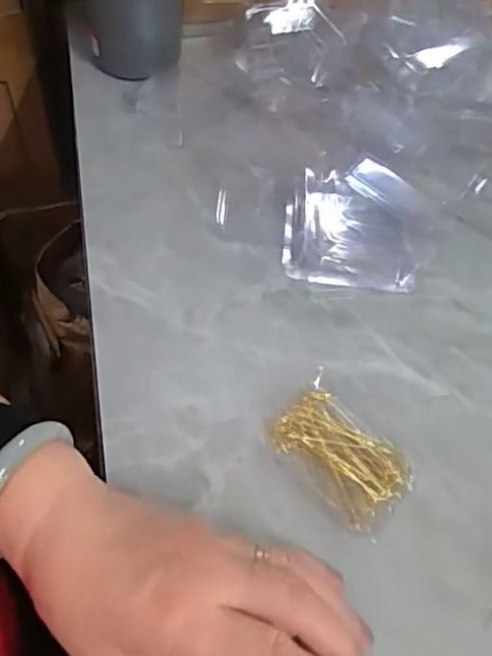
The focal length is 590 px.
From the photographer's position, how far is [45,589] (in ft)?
0.903

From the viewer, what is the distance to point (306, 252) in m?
0.412

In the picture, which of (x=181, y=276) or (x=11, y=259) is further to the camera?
(x=11, y=259)

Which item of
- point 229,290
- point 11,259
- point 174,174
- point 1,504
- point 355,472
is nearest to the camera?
point 1,504

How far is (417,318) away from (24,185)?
0.613m

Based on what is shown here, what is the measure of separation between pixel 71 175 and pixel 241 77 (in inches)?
16.56

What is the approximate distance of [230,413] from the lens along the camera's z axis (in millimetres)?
359

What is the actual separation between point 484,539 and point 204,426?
156 millimetres

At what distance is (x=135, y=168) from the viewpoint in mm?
451

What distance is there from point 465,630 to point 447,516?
49 millimetres

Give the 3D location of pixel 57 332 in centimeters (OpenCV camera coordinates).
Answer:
(-23.7, 0.0, 73.5)

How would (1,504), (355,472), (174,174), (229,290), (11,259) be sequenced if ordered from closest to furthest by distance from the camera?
1. (1,504)
2. (355,472)
3. (229,290)
4. (174,174)
5. (11,259)

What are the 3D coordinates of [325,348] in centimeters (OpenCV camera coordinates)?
(4.9, 0.9, 38.5)

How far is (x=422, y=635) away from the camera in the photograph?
32.2cm

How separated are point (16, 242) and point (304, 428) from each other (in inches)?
25.65

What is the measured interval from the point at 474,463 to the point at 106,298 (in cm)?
24.0

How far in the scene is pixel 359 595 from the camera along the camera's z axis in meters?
0.322

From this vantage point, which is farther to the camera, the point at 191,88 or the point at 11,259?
the point at 11,259

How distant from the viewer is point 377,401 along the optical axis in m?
0.373

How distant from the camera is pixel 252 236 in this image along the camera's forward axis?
421mm

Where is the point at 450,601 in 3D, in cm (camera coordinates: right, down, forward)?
(9.8, 12.7, 33.0)

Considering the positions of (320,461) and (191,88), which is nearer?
(320,461)

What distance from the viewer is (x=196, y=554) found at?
27.9 cm
